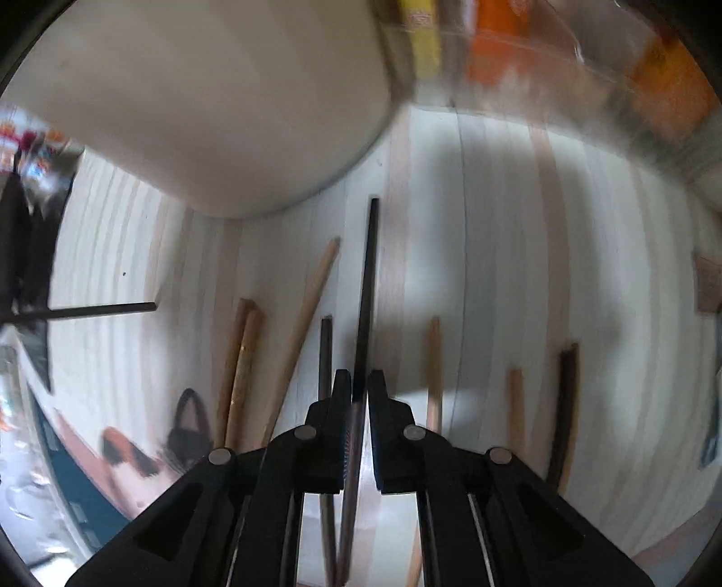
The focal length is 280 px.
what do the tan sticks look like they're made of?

they look like they're made of wood.

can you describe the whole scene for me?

several slim sticks, some dark and some tan, are spread over a pale striped surface, with a black gripper reaching in from the bottom. a big rounded off-white object sits at the top left, and a clear container with yellow and orange things in it is at the top right. there's some blurry clutter along the left edge.

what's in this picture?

a black two-fingered gripper is over a striped surface with thin dark and tan sticks lying on it.

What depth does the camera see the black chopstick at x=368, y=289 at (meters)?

around 0.133 metres

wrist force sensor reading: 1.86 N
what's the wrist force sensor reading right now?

it's reading 1.86 N.

